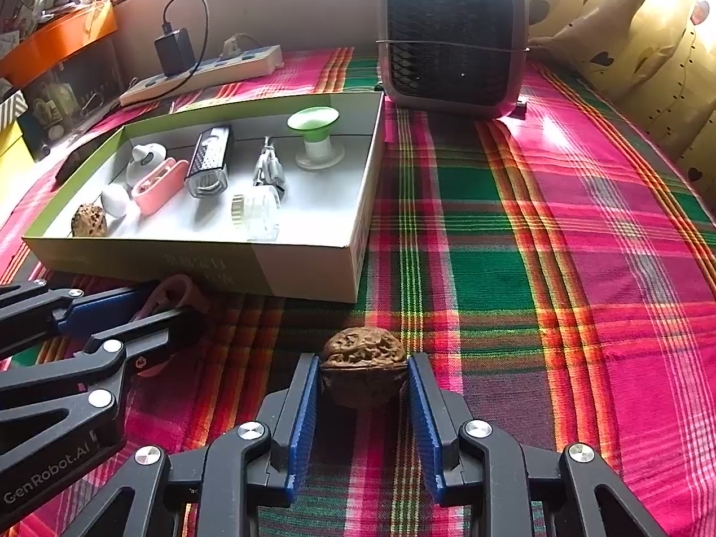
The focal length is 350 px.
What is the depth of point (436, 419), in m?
0.082
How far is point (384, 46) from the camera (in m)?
0.225
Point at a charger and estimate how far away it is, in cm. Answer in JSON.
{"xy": [175, 52], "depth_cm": 36.1}
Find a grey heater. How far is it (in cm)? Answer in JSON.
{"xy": [453, 39], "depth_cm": 20.0}
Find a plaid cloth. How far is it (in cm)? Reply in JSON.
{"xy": [560, 265], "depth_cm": 15.3}
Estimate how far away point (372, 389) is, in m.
0.107
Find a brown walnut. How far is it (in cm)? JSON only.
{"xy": [363, 367], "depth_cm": 10.5}
